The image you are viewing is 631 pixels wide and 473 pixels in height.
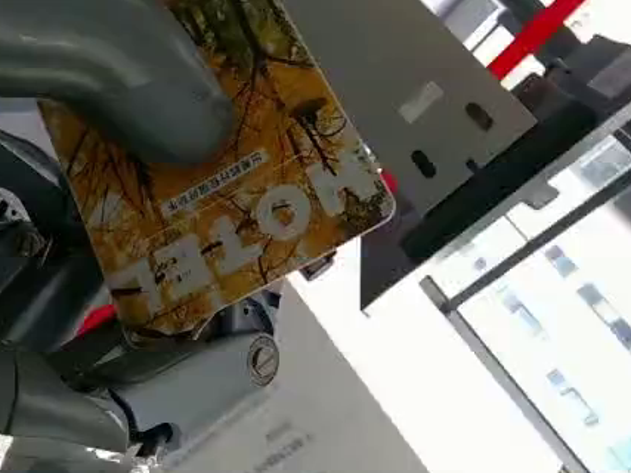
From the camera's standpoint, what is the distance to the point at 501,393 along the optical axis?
3.595 metres

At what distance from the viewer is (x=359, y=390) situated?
3.167 m

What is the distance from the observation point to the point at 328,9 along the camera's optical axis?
1017mm

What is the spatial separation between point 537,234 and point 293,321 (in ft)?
4.286

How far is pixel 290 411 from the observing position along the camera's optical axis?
339.1cm

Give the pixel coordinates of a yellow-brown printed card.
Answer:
(240, 138)

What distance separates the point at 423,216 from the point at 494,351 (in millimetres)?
2843

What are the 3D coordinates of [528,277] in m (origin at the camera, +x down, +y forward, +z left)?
(0.205, 3.485, -1.067)

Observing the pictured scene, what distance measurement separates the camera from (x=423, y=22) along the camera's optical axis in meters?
0.968

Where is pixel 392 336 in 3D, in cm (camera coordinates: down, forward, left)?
(51.8, 345.4, -38.3)

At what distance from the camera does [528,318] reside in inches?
138.18

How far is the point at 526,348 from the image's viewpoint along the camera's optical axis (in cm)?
353.4

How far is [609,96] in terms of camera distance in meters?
0.879

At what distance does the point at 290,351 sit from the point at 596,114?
263.9cm

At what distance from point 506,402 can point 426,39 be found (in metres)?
2.962

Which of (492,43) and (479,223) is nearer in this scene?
(479,223)

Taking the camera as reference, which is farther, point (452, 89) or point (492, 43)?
point (492, 43)
